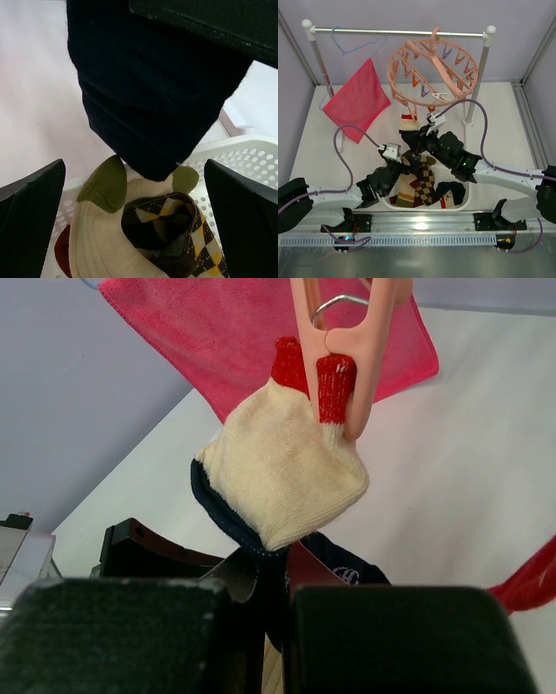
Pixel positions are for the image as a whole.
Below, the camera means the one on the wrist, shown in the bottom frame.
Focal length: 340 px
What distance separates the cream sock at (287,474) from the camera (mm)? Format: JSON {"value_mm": 93}
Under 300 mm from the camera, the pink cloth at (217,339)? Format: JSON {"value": false}
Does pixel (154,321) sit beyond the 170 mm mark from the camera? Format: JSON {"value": true}
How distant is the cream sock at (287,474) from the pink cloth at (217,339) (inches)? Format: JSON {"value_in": 13}
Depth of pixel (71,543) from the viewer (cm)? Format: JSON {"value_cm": 56}
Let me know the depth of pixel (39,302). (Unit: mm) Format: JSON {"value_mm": 491}
